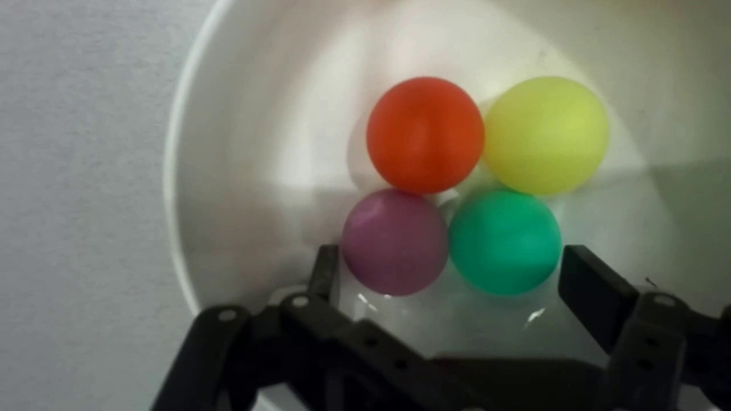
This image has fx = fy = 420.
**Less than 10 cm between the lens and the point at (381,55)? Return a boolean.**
false

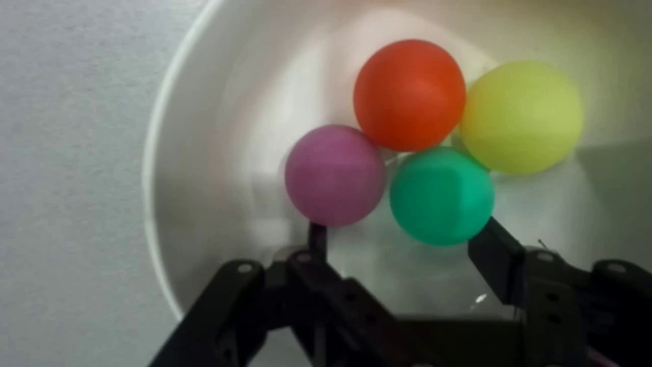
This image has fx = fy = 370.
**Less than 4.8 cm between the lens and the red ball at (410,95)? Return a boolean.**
false

